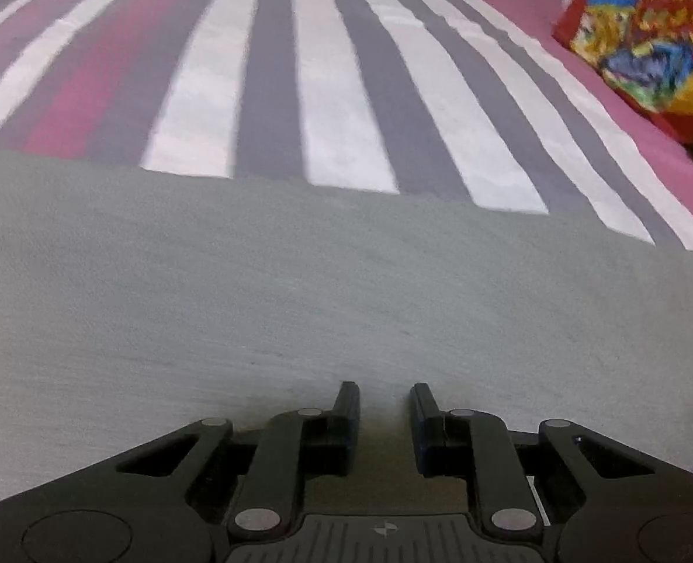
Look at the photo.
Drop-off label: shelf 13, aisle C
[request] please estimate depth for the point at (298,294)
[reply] That's 20.1 centimeters.
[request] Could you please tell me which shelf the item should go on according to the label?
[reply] The item should go on shelf 13.
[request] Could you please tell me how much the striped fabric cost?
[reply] Can't tell from the photo.
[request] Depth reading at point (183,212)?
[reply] The depth is 21.4 centimeters.
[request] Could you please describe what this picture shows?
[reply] A dark gripper is positioned over a large plain grey fabric, with striped white, grey and pink cloth beyond it and a colourful patterned item in the top right corner.
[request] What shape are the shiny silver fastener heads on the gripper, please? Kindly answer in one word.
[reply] Round
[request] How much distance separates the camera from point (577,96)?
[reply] Looks like 44.8 centimeters.
